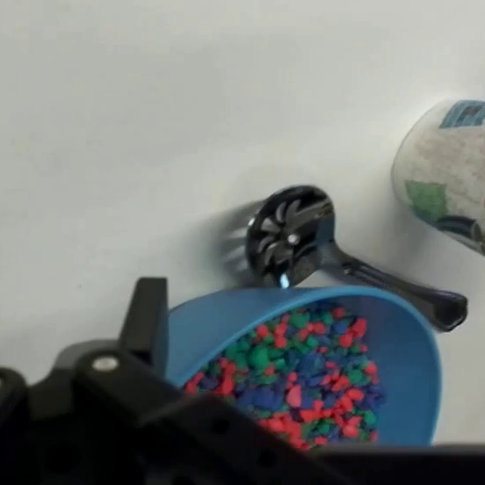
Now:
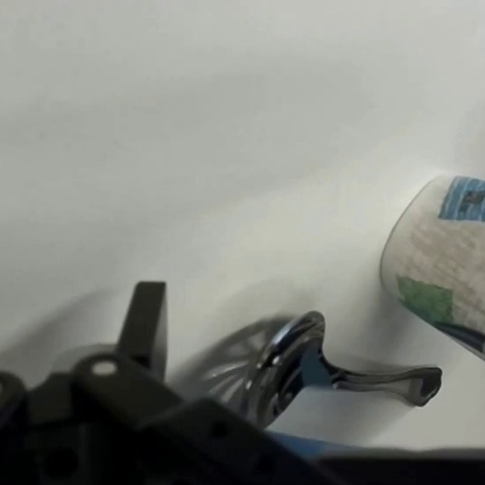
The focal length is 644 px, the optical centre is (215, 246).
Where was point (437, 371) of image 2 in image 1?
[462, 299]
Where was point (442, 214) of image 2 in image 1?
[442, 125]
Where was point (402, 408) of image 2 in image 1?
[426, 324]
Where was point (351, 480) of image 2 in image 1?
on the gripper
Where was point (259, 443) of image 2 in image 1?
on the gripper
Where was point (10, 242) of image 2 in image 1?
[72, 79]
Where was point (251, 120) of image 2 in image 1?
[260, 17]
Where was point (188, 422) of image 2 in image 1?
on the gripper
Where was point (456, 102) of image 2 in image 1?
[459, 32]
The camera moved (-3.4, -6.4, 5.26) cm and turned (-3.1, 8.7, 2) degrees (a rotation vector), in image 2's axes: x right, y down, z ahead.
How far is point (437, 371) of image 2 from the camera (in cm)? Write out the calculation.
Same point in image 1: (462, 299)
Lens distortion: small
With the camera's turn undone = (462, 299) rotated by (3.1, -8.7, -2) degrees = (356, 256)
Parallax in y = 256 - 371 = -115 px
Pixels from centre = 256 - 246 = 10 px
Depth = (focal length × move down - pixels from centre × move ahead) / parallax = (644 × (-6.4) - 10 × 5.26) / (-115) = (-4121.6 - 52.6) / (-115) = -4174.2 / (-115) = 36.3 cm
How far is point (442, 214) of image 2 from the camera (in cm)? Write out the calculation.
Same point in image 1: (442, 125)
Lens distortion: small
With the camera's turn undone = (442, 125) rotated by (3.1, -8.7, -2) degrees = (334, 88)
Parallax in y = 88 - 214 = -126 px
Pixels from centre = 88 - 246 = -158 px
Depth = (focal length × move down - pixels from centre × move ahead) / parallax = (644 × (-6.4) - (-158) × 5.26) / (-126) = (-4121.6 - (-831.08)) / (-126) = -3290.52 / (-126) = 26.1 cm
